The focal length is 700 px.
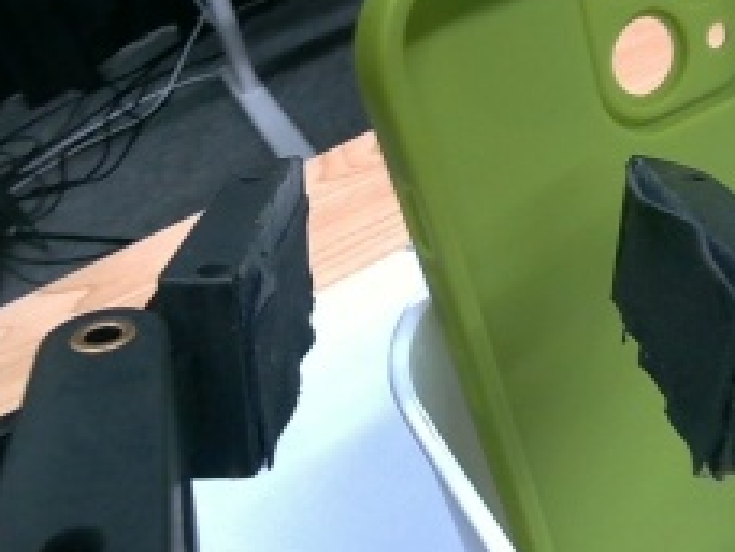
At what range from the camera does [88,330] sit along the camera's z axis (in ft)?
0.253

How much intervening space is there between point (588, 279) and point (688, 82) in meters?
0.038

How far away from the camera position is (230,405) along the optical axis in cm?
8.3

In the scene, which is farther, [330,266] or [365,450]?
[330,266]

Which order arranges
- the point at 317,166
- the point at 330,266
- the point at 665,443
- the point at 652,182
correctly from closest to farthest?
the point at 652,182 < the point at 665,443 < the point at 330,266 < the point at 317,166

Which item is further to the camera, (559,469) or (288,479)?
(288,479)

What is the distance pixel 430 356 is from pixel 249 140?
1460mm

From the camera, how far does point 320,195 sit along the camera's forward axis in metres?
0.320

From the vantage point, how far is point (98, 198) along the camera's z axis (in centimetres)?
149.2

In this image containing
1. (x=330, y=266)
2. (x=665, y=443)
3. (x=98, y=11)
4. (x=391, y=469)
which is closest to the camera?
(x=665, y=443)

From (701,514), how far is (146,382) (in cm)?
12.9

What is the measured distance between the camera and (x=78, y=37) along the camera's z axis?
5.714 feet

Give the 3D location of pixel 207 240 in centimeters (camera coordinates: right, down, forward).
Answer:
(-2.0, -0.5, 8.9)

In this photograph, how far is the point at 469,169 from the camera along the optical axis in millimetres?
111

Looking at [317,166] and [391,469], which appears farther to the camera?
[317,166]

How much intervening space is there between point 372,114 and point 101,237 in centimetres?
139.4

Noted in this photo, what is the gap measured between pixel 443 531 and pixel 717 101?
0.128 m

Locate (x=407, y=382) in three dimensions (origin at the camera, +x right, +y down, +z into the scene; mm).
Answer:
(7, 17, 116)

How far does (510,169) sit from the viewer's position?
112 mm

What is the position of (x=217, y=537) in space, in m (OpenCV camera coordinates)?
(-0.041, 0.072, 0.199)

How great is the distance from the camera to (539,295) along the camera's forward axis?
12.1 centimetres

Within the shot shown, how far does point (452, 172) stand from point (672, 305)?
0.130 feet

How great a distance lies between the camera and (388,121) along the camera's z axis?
0.335 feet
